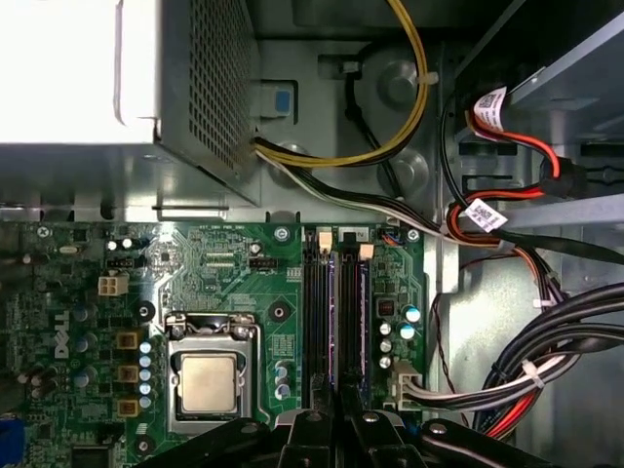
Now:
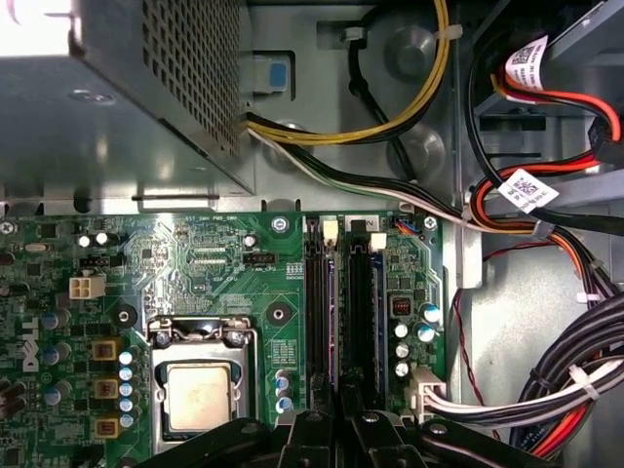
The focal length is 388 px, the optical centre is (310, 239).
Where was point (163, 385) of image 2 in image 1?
[177, 372]
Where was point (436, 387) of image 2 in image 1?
[413, 377]
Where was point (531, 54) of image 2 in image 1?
[494, 100]
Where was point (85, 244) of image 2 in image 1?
[112, 248]
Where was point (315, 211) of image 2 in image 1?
[313, 222]
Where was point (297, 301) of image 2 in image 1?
[296, 301]
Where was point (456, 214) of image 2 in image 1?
[435, 229]
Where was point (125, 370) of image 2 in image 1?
[144, 358]
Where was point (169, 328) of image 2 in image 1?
[183, 322]
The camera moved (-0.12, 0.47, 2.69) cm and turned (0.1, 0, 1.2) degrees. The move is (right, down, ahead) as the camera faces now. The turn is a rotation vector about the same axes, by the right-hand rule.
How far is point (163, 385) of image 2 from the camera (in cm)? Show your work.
In image 1: (177, 372)
Lens distortion: small
Corrected for the turn = (177, 372) rotated by (-0.1, 0, -1.2) degrees = (180, 376)
Disparity in x = 180 - 163 = 17 px
Pixels from centre = 180 - 310 = -130 px
Depth = (focal length * move right - pixels from centre * move ahead) / disparity = (388 * (-0.12) - (-130) * 2.69) / 17 = (-46.56 - (-349.7)) / 17 = 303.14 / 17 = 17.8 cm
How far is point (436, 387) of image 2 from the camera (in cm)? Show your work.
In image 1: (413, 377)
Lens distortion: small
Corrected for the turn = (413, 377) rotated by (-0.1, 0, -1.2) degrees = (416, 376)
Disparity in x = 416 - 436 = -20 px
Pixels from centre = 416 - 310 = 106 px
Depth = (focal length * move right - pixels from centre * move ahead) / disparity = (388 * (-0.12) - 106 * 2.69) / (-20) = (-46.56 - 285.14) / (-20) = -331.7 / (-20) = 16.6 cm
